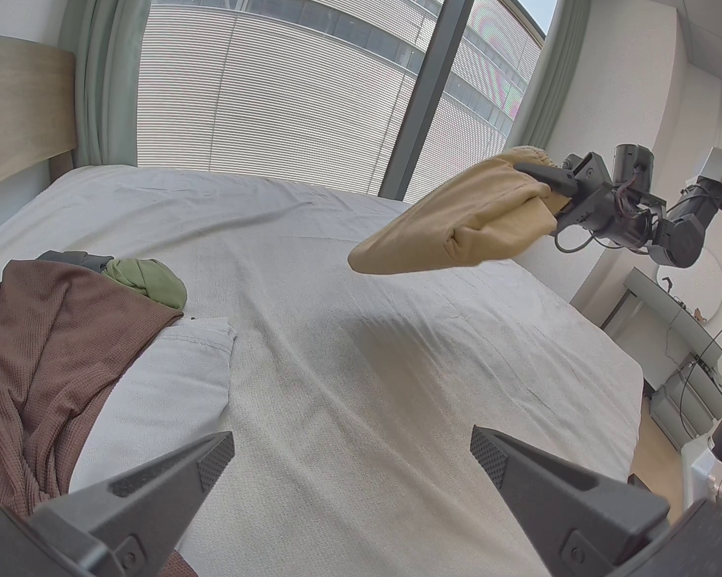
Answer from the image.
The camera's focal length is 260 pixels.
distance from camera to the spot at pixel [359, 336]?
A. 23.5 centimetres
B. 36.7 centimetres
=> B.
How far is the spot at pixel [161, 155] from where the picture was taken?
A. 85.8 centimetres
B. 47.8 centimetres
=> A.
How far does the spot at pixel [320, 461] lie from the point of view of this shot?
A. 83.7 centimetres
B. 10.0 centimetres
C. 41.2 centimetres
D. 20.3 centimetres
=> D.
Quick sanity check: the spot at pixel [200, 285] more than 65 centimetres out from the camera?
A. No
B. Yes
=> A.
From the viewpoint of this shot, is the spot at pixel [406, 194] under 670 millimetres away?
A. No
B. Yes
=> A.
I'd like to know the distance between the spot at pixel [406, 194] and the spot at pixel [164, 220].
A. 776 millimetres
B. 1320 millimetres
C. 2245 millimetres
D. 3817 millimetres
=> B.
